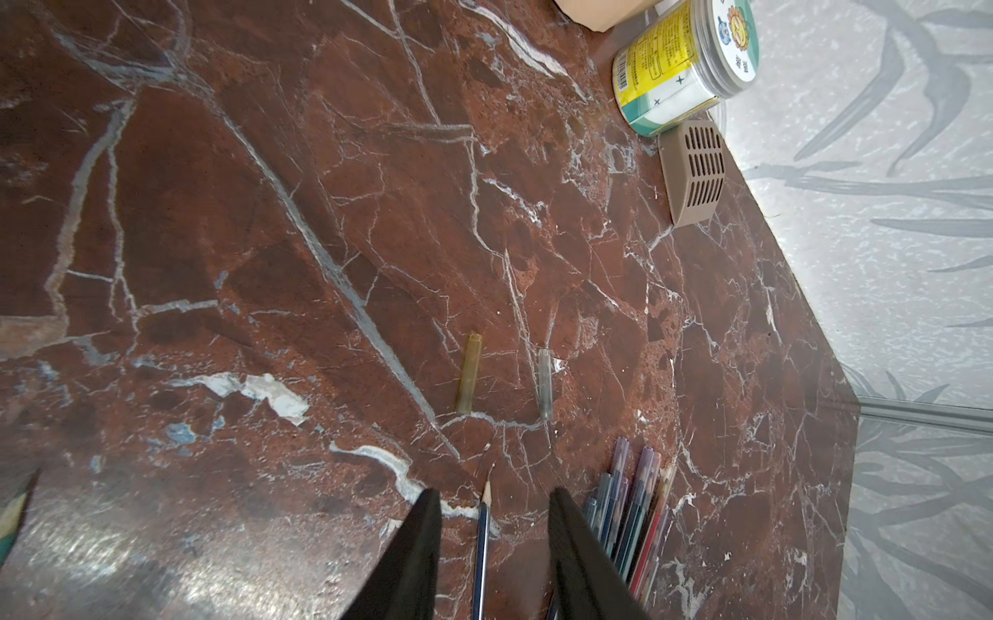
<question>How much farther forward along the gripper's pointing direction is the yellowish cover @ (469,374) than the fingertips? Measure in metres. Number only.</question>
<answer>0.117</answer>
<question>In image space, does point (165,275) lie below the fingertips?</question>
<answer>no</answer>
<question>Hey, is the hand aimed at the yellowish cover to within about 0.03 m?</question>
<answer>no</answer>
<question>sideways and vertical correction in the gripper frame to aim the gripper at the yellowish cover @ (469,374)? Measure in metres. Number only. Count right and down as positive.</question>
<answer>(-0.015, 0.047)</answer>
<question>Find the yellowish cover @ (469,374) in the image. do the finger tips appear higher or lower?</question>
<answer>lower</answer>
